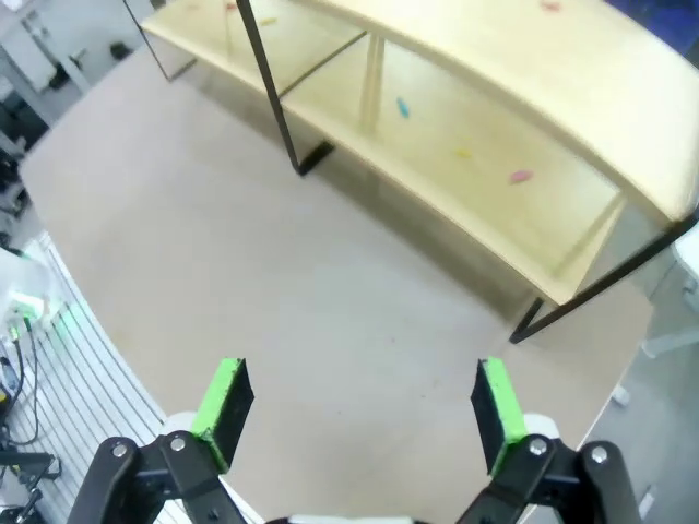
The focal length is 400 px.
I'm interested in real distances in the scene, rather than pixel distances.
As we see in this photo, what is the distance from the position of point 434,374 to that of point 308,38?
489mm

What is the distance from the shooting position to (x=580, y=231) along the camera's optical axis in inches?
14.22

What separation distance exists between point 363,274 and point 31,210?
2.241 m

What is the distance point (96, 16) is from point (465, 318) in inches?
148.74

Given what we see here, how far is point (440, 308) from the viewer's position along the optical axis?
0.513 meters

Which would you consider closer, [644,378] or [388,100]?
[388,100]

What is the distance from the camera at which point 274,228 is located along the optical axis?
0.571 metres

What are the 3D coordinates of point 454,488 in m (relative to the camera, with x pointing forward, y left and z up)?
(0.433, -0.133, -0.275)

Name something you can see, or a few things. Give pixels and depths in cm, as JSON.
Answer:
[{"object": "shelves", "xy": [493, 66], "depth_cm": 21.7}]

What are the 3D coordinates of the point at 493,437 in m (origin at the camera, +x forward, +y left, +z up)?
(0.102, -0.042, -0.049)

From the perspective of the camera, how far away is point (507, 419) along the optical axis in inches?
3.85

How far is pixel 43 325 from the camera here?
695 mm

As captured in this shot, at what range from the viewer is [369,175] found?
1.932 ft

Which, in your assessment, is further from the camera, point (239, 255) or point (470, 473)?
point (239, 255)

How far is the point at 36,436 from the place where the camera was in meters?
0.612

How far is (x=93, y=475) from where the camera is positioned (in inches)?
3.03

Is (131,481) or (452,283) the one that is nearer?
(131,481)

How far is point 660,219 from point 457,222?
21.2cm
